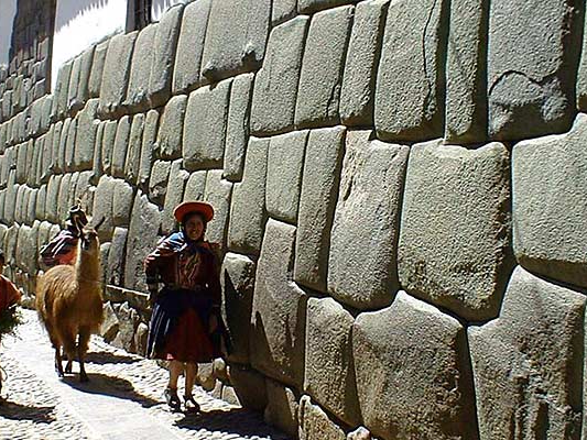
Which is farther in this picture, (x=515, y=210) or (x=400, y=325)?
(x=400, y=325)

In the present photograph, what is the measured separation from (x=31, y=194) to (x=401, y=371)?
8481mm

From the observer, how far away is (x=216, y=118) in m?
6.78

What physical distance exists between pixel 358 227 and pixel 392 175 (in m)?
0.38

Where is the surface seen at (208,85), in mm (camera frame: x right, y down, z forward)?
(-555, -883, 7036)

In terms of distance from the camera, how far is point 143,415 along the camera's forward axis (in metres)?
6.30

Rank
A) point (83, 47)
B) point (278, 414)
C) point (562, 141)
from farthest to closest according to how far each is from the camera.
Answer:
point (83, 47), point (278, 414), point (562, 141)

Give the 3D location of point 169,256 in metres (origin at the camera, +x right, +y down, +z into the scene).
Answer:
(-0.71, 0.21, 6.13)

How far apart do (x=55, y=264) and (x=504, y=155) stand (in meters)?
5.95

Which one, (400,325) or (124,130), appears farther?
(124,130)

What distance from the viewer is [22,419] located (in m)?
6.28

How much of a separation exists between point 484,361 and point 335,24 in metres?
2.02

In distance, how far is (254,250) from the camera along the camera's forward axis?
19.6ft

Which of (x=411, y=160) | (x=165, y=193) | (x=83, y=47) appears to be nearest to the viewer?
(x=411, y=160)

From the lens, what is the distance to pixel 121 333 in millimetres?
8602

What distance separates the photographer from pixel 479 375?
3824 millimetres

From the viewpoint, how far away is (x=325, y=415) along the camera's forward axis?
514 centimetres

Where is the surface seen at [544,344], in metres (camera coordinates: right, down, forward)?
(0.79, 0.40, 3.42)

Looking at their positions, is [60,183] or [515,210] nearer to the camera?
[515,210]

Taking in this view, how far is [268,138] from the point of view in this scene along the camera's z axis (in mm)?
5912

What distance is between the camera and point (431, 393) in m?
4.08

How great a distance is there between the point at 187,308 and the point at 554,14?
127 inches

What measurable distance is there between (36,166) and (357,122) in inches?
303
